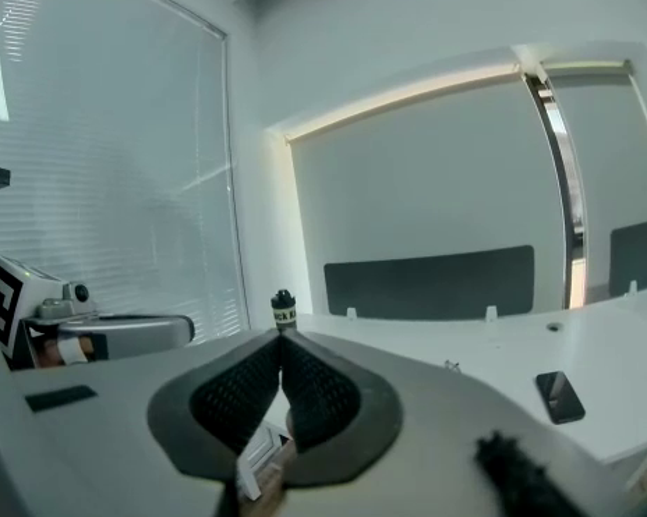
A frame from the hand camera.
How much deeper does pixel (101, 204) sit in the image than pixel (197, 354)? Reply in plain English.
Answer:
Close to 30.6 centimetres.
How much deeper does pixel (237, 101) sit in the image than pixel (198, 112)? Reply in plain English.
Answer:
Close to 16.2 centimetres.
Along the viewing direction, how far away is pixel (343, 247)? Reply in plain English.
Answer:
I'd say 107.8 centimetres.
